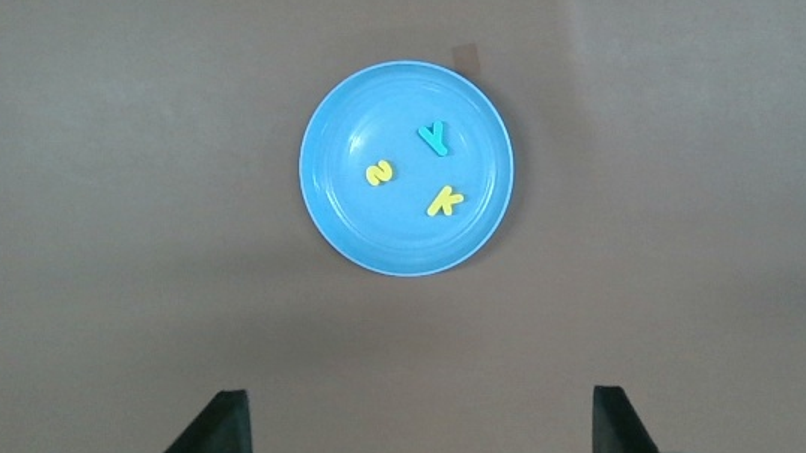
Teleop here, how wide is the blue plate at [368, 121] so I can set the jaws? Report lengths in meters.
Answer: 0.198 meters.
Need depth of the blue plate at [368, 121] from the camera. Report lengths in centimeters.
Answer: 54.9 centimeters.
